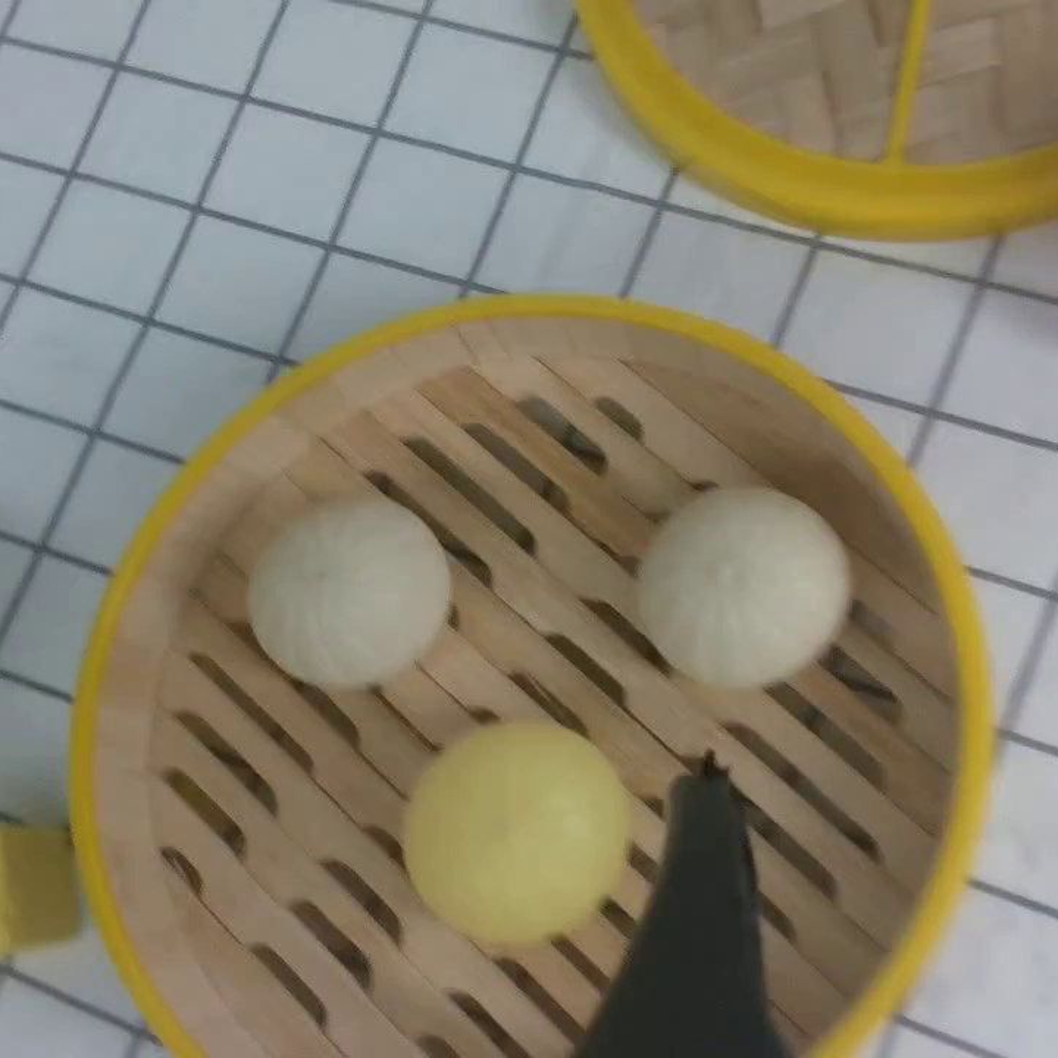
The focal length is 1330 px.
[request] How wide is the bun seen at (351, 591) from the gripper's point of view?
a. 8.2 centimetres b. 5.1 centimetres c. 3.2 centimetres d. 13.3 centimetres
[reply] b.
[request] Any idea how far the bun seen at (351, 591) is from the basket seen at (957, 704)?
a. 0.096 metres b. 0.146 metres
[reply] b.
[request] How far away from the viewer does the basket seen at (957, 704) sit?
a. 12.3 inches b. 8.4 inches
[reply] a.
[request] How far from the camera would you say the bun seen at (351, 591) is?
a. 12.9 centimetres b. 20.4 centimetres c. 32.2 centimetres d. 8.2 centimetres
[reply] c.
